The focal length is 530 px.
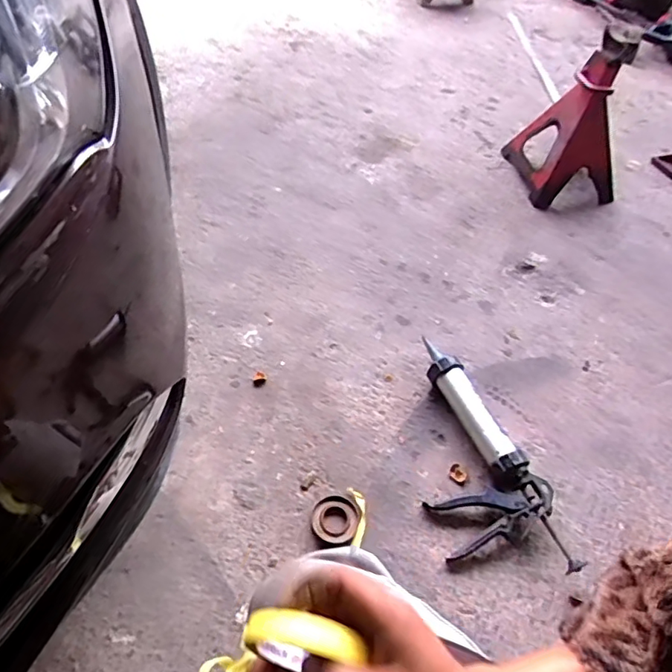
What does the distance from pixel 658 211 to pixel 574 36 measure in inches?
35.23

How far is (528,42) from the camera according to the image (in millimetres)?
1851

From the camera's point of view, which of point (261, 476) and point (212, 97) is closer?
point (261, 476)

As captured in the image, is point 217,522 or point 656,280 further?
point 656,280

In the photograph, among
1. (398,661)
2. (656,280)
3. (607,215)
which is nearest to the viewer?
(398,661)

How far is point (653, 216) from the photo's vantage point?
1370mm

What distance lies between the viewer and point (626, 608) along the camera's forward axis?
385mm

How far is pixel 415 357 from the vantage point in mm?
1089

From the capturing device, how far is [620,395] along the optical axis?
1043mm

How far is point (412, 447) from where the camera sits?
0.959 m

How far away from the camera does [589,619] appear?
383 millimetres

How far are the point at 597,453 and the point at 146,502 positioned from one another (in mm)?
775

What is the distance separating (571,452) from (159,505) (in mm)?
728

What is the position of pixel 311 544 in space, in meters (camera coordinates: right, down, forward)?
(-0.038, 0.331, 0.845)

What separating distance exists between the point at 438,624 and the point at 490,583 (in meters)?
0.269

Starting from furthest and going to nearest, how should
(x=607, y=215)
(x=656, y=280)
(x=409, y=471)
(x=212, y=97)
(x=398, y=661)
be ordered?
(x=212, y=97) → (x=607, y=215) → (x=656, y=280) → (x=409, y=471) → (x=398, y=661)

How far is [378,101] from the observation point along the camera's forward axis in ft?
5.359

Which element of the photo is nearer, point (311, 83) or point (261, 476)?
point (261, 476)

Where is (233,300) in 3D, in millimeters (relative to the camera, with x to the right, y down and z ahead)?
(-219, -76, 1144)

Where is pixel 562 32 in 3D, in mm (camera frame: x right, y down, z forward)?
(805, -1081, 1897)

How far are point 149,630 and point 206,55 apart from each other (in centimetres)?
162.1

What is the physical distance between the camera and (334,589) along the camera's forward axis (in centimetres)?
34.2

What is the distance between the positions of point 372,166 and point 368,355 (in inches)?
25.06
